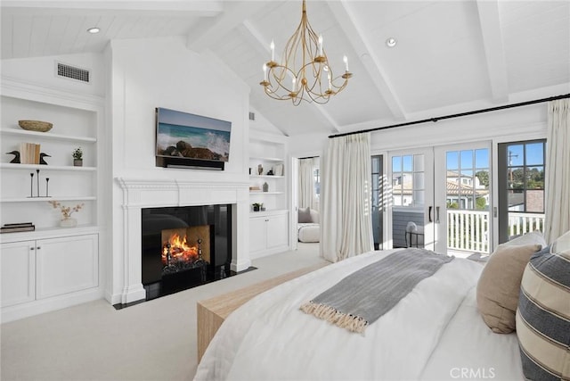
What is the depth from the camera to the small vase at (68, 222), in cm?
330.8
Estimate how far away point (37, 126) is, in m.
3.04
